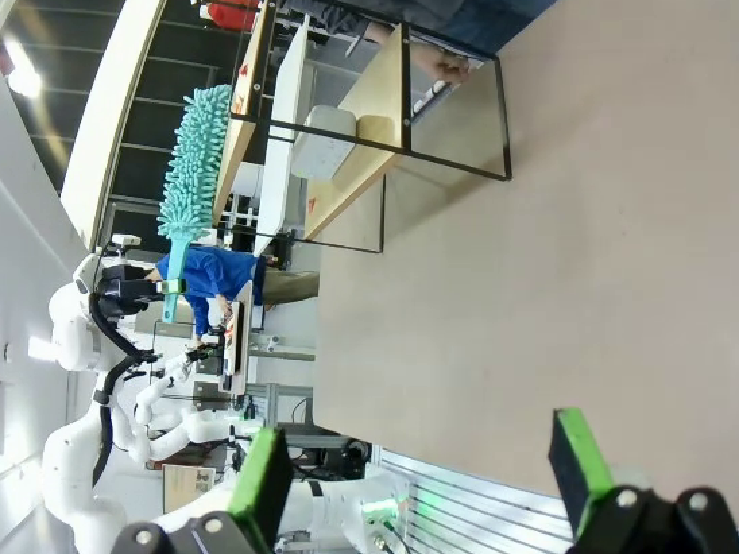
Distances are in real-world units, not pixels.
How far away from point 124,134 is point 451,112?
5.562m

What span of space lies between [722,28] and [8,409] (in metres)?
4.057

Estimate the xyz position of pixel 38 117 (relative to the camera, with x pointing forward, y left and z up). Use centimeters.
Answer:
(463.6, 385.5, 191.0)

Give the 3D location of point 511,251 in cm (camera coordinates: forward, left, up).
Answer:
(56.8, -16.9, 3.1)

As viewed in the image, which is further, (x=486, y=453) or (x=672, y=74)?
(x=486, y=453)

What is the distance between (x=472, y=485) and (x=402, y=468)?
286mm

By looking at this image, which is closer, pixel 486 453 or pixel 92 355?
pixel 486 453

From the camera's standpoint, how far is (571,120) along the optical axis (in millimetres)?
491

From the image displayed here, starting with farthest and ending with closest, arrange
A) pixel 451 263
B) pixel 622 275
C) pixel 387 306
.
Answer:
pixel 387 306
pixel 451 263
pixel 622 275

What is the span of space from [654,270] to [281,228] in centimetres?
166.5

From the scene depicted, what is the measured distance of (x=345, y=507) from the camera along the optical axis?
978 millimetres

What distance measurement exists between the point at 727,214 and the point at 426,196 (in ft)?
1.707

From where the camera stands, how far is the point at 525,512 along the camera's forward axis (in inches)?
25.02

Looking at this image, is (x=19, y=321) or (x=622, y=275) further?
(x=19, y=321)

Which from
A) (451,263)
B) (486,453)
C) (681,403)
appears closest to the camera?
(681,403)

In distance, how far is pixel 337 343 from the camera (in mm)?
1097

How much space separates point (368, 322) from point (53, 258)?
4016 millimetres

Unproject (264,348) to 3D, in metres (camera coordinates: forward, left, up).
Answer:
(2.811, 0.611, -0.417)

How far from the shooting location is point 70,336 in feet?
2.365

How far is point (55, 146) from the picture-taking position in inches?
187.55

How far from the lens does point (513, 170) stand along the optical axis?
58.2cm

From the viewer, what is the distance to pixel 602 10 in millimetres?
442

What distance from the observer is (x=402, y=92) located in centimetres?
57.9
